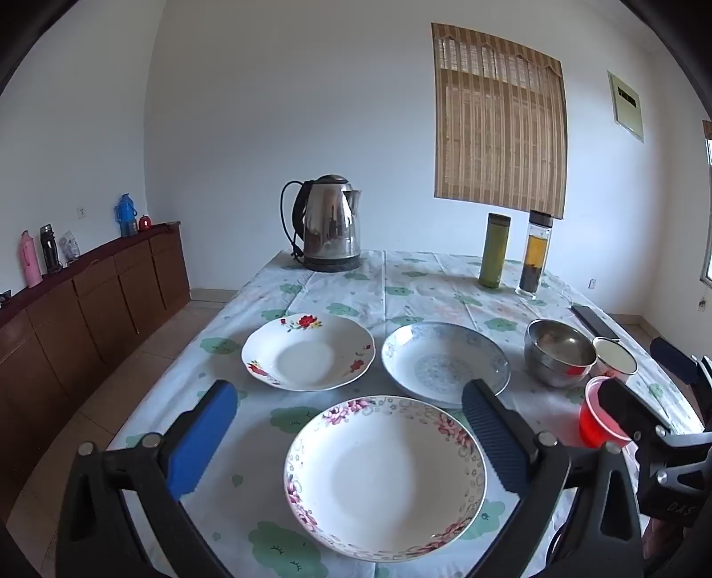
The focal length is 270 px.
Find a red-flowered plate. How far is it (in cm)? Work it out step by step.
Position in the image: (308, 351)
Endpoints: (240, 353), (375, 351)
Size in pixels = sqrt((375 - 240)^2 + (353 - 351)^2) = 135 px
Actual size: about 17.9 cm
Distance = focal length * actual size / size in pixels = 270 * 17.9 / 135 = 35.8 cm
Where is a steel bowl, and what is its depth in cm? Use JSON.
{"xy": [560, 351], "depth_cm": 32.5}
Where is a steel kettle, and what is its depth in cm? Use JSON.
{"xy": [327, 222], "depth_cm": 67.5}
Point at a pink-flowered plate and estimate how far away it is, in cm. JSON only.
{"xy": [385, 478], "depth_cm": 21.0}
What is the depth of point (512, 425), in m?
0.071
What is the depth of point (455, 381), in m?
0.326
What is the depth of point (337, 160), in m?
1.721
